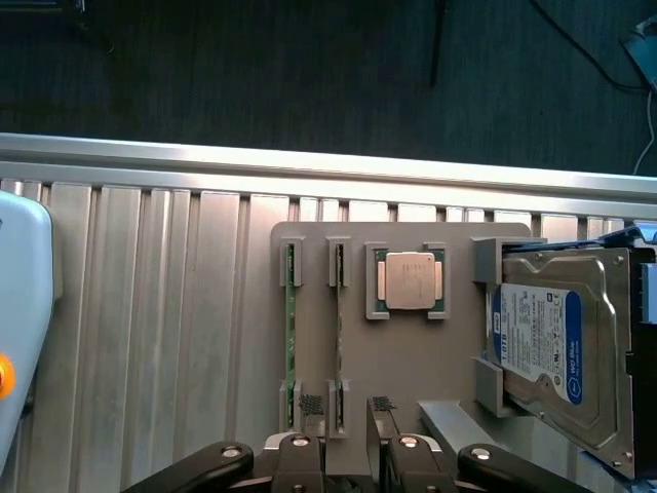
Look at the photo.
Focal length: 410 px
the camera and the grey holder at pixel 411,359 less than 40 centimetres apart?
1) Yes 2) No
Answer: 1) Yes
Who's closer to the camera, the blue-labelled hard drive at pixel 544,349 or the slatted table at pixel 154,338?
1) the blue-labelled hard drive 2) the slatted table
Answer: 1) the blue-labelled hard drive
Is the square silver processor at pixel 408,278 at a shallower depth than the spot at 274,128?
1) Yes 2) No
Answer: 1) Yes
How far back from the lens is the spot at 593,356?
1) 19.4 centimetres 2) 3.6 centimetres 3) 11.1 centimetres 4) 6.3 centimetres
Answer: 1) 19.4 centimetres
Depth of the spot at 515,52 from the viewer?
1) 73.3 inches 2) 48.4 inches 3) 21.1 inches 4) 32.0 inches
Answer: 2) 48.4 inches
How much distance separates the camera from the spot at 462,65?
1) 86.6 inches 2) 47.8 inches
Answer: 2) 47.8 inches
